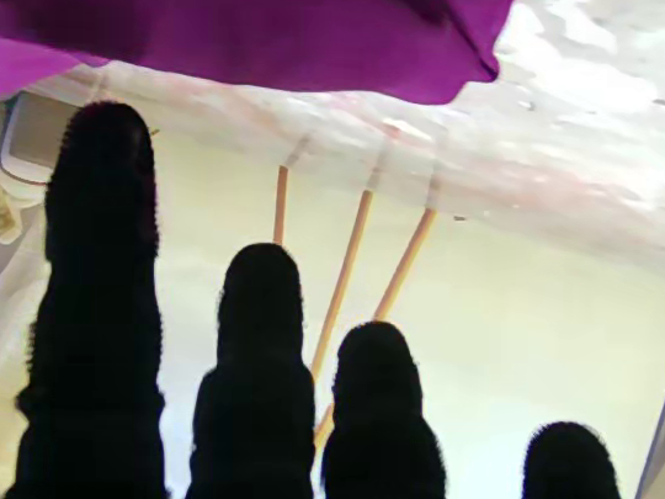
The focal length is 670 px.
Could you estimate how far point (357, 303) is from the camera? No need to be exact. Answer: 69 cm
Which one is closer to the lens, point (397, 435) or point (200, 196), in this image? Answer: point (397, 435)
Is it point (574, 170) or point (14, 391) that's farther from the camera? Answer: point (14, 391)
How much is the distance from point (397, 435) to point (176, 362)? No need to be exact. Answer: 63 cm
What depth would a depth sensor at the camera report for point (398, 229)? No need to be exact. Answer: 69 cm
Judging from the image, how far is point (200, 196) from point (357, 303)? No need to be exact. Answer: 21 cm
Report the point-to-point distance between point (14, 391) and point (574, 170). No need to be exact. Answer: 60 cm
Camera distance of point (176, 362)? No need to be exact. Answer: 72 cm
